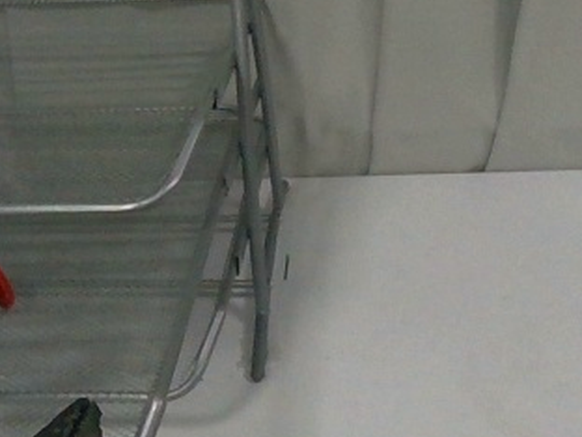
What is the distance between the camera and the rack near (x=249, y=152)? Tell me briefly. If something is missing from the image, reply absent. Depth: 502 mm.
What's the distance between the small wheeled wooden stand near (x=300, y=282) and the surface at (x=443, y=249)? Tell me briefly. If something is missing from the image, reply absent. absent
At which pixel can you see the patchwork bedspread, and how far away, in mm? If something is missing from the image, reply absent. absent
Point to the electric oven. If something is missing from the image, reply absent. absent
